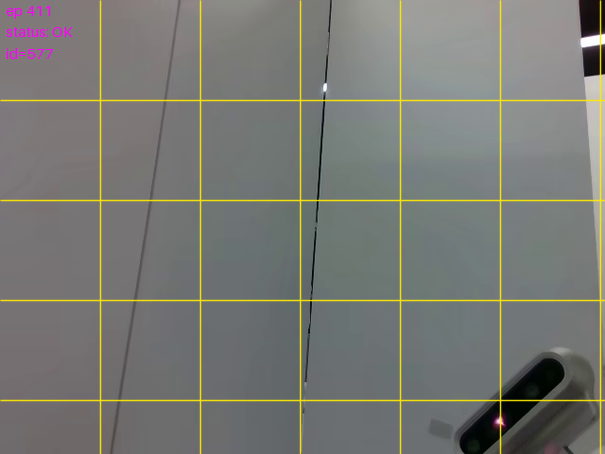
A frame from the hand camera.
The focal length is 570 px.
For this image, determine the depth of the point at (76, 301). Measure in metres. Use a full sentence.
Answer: The camera sees the point at (76, 301) at a depth of 0.47 meters.
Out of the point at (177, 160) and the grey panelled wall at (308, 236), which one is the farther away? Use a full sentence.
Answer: Between the point at (177, 160) and the grey panelled wall at (308, 236), the greater distance from the camera belongs to the grey panelled wall at (308, 236).
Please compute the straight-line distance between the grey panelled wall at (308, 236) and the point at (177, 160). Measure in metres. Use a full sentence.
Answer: Measured point to point, the grey panelled wall at (308, 236) and the point at (177, 160) are 0.34 meters apart.
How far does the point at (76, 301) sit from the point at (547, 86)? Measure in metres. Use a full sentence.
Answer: The distance of the point at (547, 86) from the point at (76, 301) is about 0.70 meters.
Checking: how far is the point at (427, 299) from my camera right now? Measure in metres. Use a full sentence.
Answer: The distance from the camera to the point at (427, 299) is 0.83 meters.
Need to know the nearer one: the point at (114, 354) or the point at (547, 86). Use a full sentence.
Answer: Of the point at (114, 354) and the point at (547, 86), the camera is closer to the point at (114, 354).
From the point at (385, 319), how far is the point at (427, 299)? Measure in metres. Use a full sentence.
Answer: The Euclidean distance from the point at (385, 319) to the point at (427, 299) measures 0.07 meters.
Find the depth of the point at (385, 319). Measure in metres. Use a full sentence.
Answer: In camera coordinates, the point at (385, 319) has a depth of 0.84 meters.
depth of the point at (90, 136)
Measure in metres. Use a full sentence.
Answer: The camera sees the point at (90, 136) at a depth of 0.49 meters.
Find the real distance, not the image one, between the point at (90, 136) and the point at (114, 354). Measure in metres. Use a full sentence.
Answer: The point at (114, 354) lies at a distance from the point at (90, 136) of about 0.19 meters.
